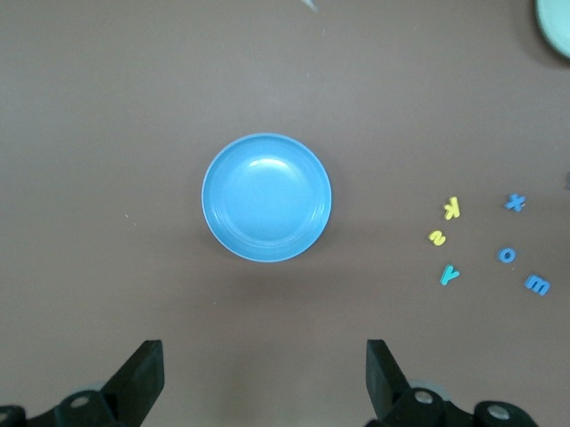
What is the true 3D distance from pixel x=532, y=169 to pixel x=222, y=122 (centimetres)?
roughly 49.8 cm
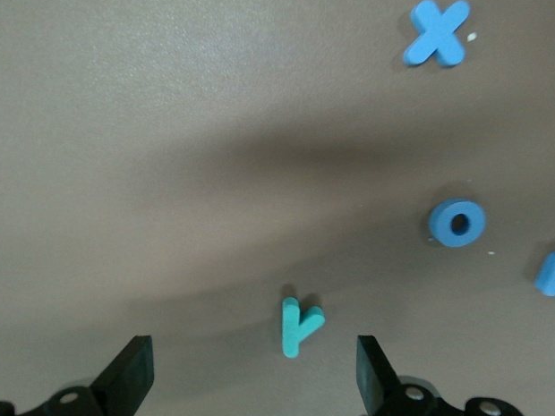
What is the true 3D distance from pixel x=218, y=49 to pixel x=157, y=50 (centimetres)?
roughly 2.7 cm
